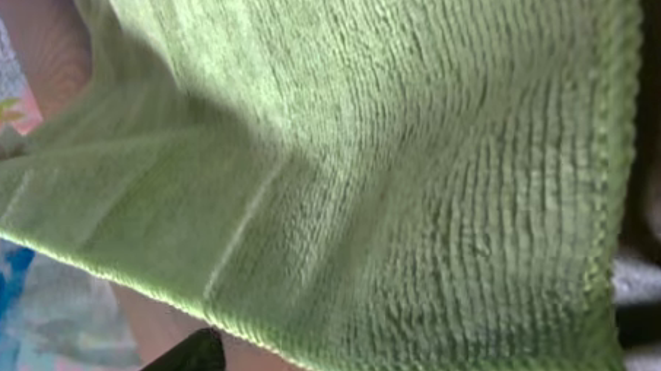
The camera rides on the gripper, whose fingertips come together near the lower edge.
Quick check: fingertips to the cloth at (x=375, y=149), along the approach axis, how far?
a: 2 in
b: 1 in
b

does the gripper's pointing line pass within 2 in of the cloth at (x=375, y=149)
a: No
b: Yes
b

